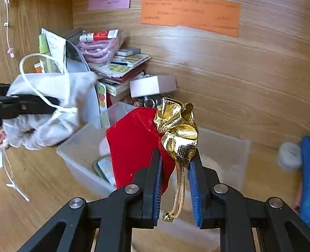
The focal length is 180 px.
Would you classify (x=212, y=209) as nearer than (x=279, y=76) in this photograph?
Yes

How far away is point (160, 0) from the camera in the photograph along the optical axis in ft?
0.967

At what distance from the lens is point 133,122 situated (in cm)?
12.7

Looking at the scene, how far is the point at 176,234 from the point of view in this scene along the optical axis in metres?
0.203

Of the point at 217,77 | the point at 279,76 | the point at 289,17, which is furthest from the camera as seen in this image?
the point at 217,77

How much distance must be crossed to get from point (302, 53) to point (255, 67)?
9.4 cm

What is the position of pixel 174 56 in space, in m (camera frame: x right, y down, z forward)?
(0.039, -0.144, 0.354)

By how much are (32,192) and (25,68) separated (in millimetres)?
324

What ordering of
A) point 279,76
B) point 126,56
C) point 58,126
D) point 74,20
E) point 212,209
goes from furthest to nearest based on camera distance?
point 74,20 → point 126,56 → point 279,76 → point 58,126 → point 212,209

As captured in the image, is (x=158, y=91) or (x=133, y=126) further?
(x=158, y=91)

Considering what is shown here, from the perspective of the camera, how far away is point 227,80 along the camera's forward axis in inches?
12.60

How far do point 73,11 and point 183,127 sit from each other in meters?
0.537

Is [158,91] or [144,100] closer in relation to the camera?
[158,91]

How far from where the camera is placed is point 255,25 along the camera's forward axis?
0.234 meters

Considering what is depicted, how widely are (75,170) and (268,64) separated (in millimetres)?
368

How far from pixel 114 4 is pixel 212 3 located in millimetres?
236

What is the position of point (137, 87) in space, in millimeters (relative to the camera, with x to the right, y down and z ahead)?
(-35, -77, 355)

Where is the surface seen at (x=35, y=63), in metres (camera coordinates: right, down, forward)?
(-0.339, -0.163, 0.400)

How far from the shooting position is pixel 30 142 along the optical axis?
15.6 centimetres

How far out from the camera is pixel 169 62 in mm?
367

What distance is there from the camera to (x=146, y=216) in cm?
6.7

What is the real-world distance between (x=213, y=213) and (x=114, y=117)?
312 millimetres

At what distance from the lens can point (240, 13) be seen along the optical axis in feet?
0.776
